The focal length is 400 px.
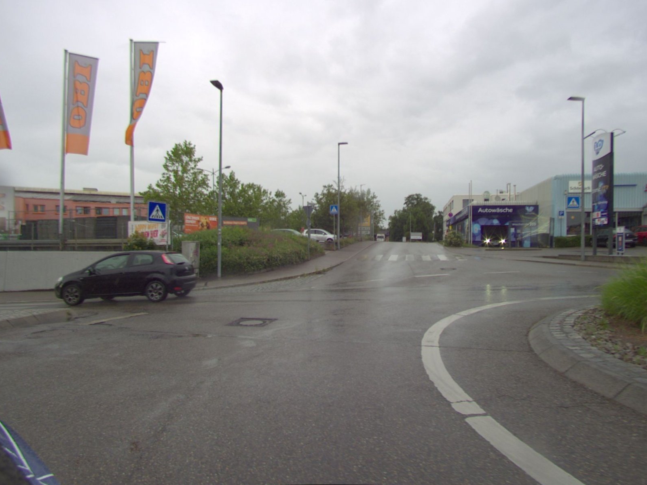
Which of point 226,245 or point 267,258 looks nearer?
point 267,258

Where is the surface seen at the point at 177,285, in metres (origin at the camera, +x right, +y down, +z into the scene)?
(-4.03, 1.16, 11.25)

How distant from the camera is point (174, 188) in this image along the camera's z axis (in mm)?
37463

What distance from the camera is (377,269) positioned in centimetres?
1960

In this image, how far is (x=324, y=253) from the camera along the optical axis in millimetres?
26658

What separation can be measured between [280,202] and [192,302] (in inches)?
2670

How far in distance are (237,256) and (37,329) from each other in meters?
10.6

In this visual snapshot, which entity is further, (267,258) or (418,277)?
(267,258)

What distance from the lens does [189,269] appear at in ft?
37.2

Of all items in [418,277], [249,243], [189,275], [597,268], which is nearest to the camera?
[189,275]

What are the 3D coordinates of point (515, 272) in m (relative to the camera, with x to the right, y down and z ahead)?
(8.12, 1.21, 16.86)

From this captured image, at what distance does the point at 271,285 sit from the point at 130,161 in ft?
26.8

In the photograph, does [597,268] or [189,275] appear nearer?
[189,275]

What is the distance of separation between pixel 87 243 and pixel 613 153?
25840 mm

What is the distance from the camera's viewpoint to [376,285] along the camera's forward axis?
1434cm

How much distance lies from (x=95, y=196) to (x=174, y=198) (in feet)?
149

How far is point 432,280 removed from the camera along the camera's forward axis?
15297 millimetres

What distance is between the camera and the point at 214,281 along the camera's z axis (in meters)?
11.2

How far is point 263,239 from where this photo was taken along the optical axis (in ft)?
72.6

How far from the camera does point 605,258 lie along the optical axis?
19.5m

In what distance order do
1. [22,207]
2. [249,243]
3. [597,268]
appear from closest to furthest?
[597,268], [249,243], [22,207]

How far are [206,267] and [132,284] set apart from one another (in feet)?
7.15

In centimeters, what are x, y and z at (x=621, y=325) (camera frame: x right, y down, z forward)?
(467, 126, 622)
